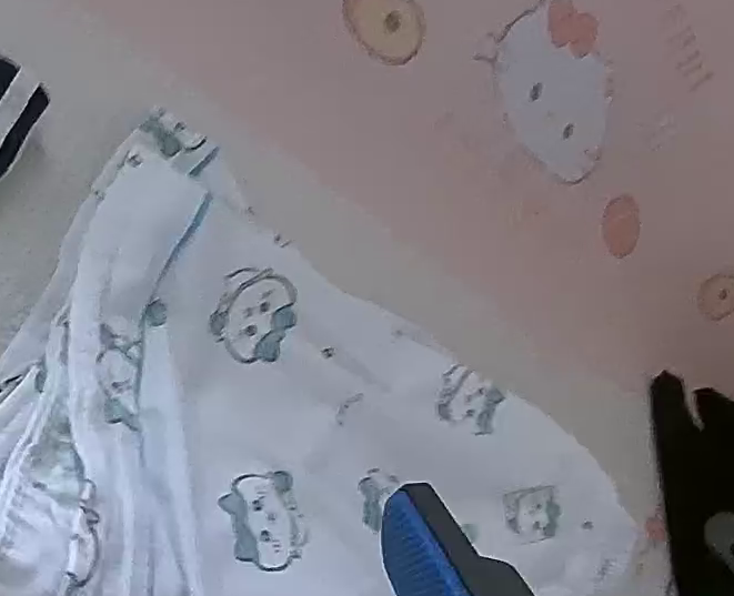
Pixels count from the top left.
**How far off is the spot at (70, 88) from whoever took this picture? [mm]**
293 mm.

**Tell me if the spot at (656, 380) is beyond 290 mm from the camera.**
Yes.

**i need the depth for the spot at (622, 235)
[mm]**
657 mm.

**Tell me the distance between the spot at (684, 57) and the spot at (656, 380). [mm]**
302 mm.

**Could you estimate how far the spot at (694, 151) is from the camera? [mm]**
640 mm.

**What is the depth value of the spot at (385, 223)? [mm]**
421 mm.

